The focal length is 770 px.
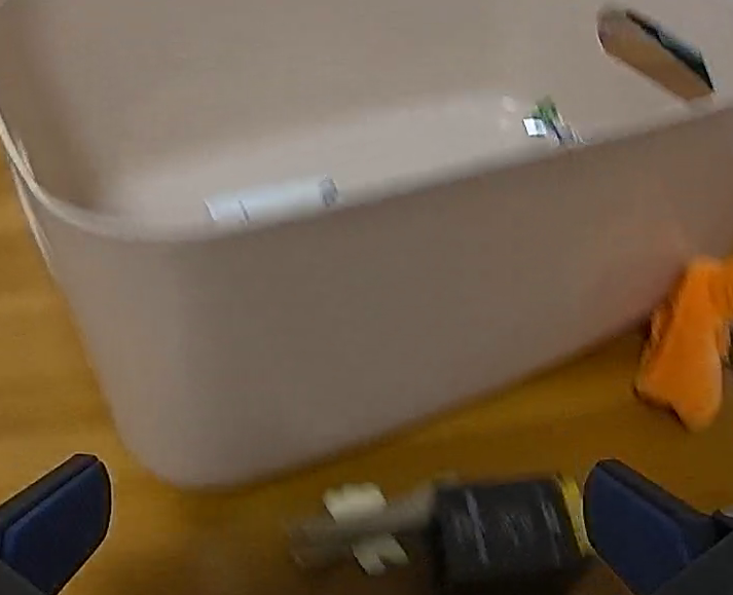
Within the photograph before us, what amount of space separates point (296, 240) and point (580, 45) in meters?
0.279

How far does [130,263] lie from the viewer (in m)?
0.156

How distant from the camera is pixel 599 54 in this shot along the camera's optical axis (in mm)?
374

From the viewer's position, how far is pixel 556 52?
1.294 ft

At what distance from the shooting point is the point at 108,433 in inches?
10.02

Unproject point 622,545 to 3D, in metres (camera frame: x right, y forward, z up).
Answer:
(0.043, 0.120, -0.042)

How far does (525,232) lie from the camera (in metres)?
0.203

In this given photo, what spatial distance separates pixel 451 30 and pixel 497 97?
50 millimetres

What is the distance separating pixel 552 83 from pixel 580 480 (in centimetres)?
23.8

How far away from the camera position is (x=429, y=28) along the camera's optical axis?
0.384 meters

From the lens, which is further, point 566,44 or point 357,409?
point 566,44

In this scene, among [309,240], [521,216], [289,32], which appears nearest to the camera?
[309,240]

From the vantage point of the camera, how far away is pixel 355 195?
6.42 inches

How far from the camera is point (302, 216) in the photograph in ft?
0.523

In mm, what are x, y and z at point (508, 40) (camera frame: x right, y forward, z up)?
(79, 404, 142)

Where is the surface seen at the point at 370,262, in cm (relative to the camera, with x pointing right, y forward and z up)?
(0.1, 18.1, 0.8)

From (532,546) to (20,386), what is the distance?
19.0 cm

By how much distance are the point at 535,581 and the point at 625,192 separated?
11.4 cm

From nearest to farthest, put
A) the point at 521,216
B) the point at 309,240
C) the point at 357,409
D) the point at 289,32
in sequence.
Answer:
the point at 309,240 < the point at 521,216 < the point at 357,409 < the point at 289,32

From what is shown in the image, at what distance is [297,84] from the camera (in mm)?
367

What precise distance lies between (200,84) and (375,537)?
221 millimetres

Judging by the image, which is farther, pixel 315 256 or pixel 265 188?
pixel 265 188

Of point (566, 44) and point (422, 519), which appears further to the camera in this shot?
point (566, 44)
